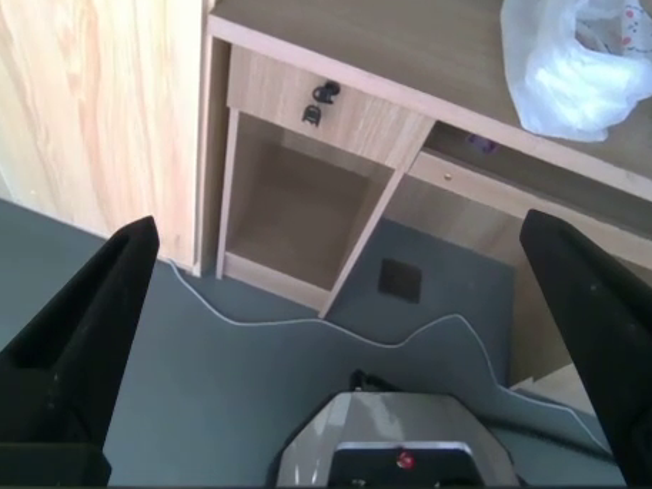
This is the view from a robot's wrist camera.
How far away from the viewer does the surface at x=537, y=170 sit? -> about 730 millimetres
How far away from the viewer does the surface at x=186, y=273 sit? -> about 1145 millimetres
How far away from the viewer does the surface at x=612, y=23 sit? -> about 730 millimetres
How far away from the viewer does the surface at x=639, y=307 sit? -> about 100 millimetres
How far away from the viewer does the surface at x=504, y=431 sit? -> about 1137 millimetres
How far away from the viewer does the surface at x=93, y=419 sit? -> about 92 millimetres
